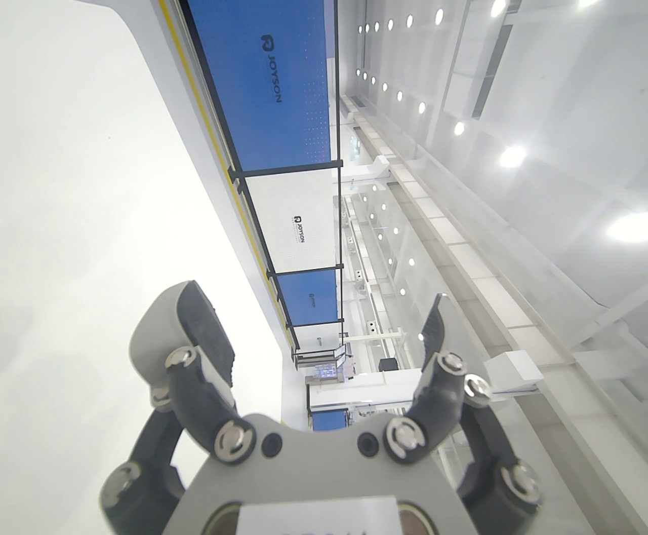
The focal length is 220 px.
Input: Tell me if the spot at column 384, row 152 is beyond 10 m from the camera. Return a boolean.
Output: false
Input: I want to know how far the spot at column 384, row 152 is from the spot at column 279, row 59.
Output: Close to 5.15 m.
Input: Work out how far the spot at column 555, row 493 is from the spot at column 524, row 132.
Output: Approximately 4.35 m.
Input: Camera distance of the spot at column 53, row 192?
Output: It's roughly 0.16 m from the lens.
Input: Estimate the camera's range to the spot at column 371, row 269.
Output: Depth: 5.70 m.
